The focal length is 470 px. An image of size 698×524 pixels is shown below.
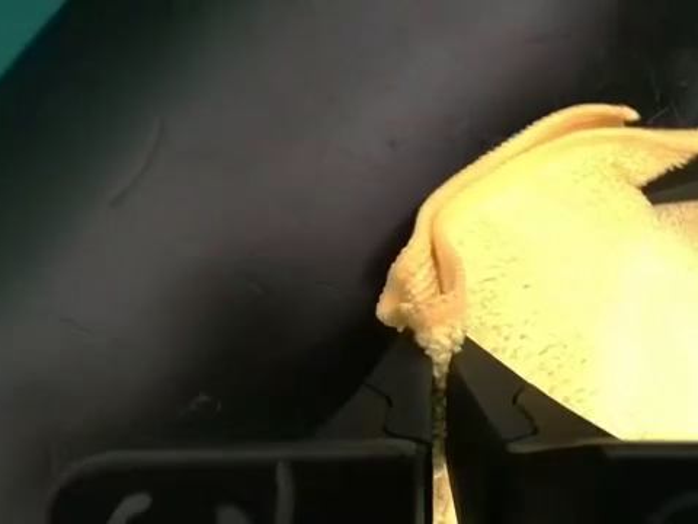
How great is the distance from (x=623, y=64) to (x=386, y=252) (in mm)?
106

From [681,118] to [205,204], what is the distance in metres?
0.157

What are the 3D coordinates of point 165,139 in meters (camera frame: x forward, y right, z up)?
(0.115, -0.043, 0.029)

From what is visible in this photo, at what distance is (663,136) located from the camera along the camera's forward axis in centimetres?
13.3

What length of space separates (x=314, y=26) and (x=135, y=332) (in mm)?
88

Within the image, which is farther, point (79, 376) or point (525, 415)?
point (79, 376)

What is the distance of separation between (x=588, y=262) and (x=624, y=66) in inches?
2.81

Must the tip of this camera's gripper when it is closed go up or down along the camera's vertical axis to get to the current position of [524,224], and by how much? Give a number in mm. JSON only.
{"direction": "up", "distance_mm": 30}

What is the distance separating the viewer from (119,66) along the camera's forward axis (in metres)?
0.114

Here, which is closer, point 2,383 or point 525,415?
point 525,415

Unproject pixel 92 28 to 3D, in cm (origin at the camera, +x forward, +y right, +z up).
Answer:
(11.4, -5.9, 5.4)

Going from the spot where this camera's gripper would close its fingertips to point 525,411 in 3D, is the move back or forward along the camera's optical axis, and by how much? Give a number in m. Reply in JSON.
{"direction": "back", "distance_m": 0.044}

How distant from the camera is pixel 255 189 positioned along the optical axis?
11.8cm

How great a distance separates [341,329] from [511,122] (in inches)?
3.11

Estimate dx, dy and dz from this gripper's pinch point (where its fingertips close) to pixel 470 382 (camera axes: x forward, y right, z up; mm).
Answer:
(-34, 0, 1)

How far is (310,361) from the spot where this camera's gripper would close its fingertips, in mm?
31

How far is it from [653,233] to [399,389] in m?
0.114

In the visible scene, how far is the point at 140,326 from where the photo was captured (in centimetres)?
10.9

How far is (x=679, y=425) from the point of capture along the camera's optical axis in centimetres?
13.2

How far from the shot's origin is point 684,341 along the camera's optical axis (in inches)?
5.38

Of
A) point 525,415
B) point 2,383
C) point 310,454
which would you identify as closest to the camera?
point 310,454

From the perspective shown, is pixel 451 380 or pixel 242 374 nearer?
pixel 451 380

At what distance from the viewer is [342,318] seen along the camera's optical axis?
0.393 feet

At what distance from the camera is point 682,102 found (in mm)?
154

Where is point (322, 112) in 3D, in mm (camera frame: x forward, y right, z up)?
(123, -7, 39)

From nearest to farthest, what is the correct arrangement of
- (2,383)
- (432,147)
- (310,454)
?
1. (310,454)
2. (2,383)
3. (432,147)

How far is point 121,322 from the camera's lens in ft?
0.356
